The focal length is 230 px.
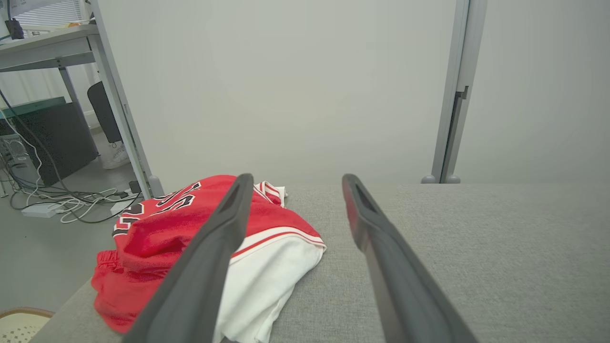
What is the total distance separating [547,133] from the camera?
61.9 centimetres

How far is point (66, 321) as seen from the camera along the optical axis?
0.24 metres

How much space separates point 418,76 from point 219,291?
0.69 meters

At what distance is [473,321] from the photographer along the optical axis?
7.72 inches

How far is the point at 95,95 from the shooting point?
1.29 m

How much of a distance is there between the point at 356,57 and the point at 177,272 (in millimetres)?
653

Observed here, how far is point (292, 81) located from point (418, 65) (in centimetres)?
33.3

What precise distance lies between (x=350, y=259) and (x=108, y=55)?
903mm

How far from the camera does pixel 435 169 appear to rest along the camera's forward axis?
710 mm

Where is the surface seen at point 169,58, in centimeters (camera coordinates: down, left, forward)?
(-31.3, 39.8, 67.7)

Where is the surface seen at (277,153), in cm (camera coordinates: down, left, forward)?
(-3.7, 9.0, 75.5)

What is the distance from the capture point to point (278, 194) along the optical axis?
0.39 metres

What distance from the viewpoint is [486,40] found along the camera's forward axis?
21.91 inches

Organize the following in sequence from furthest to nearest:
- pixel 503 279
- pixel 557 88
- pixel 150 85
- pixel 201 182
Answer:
pixel 150 85 > pixel 557 88 > pixel 201 182 > pixel 503 279

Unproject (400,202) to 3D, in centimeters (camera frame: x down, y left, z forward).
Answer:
(6.1, -15.3, 37.8)

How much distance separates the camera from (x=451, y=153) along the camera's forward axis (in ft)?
2.25

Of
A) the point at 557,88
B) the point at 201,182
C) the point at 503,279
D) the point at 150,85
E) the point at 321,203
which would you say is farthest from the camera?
the point at 150,85

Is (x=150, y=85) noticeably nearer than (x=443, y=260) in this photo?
No

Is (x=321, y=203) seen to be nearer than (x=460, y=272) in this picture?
No

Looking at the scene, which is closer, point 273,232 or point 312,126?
point 273,232

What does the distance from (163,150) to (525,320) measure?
944 millimetres

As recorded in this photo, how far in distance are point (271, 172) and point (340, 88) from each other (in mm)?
345

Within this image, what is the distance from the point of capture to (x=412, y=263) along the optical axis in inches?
2.49
